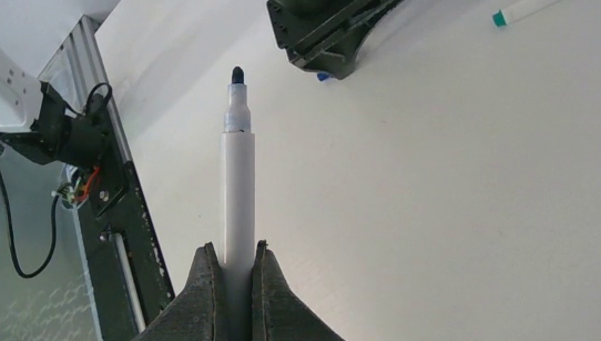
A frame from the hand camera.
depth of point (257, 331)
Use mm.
Approx. 84mm
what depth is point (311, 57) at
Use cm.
Approx. 38.2cm
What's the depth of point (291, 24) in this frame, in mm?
Approx. 375mm
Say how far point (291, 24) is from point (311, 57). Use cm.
Approx. 2.9cm
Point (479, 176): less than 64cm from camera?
Yes
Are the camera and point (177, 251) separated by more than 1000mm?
No
